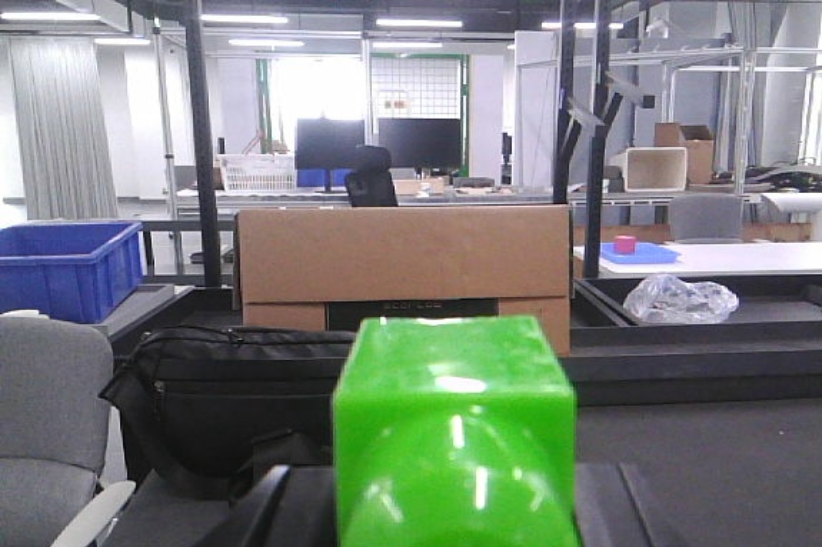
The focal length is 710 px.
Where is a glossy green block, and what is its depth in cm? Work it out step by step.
Position in the image: (455, 473)
Opposite edges: (337, 502), (574, 500)
Size in pixels = sqrt((574 - 337)**2 + (502 - 500)**2) = 237 px
Real size ~ 2.8 cm
Distance from the camera = focal length * real size / size in pixels = 710 * 2.8 / 237 = 8.4 cm
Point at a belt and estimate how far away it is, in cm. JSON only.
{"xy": [801, 487], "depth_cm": 77.8}
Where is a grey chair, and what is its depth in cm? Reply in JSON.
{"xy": [50, 430], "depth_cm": 113.2}
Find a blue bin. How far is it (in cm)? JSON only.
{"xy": [65, 263], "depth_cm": 138.8}
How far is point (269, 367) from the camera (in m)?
0.804
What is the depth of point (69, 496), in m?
1.108
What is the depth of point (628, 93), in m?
1.634
